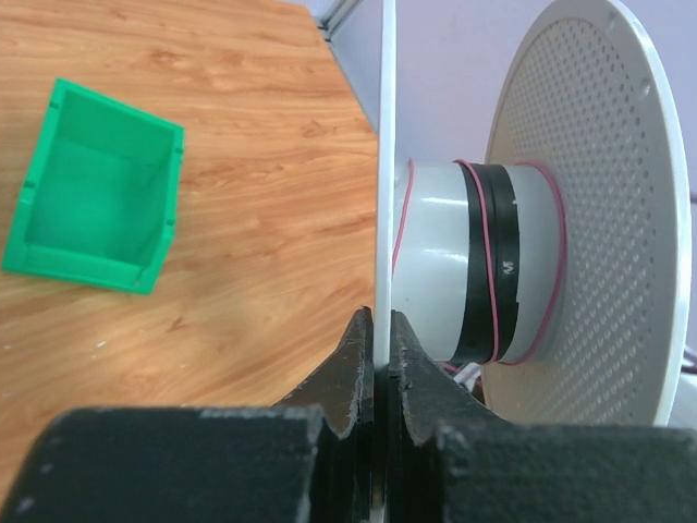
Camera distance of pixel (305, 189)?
About 72.4 centimetres from the camera.
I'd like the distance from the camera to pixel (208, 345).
Looks like 52.5 centimetres.
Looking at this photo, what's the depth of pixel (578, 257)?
Pixel (578, 257) sits about 13.8 centimetres away.
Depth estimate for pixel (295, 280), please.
Pixel (295, 280) sits about 63.8 centimetres away.
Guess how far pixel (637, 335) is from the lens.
I'd estimate 10.6 centimetres.
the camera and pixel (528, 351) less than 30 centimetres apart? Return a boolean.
true
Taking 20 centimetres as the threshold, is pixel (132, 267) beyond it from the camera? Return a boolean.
true
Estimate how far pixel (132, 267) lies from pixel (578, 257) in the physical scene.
Looks like 42.3 centimetres.
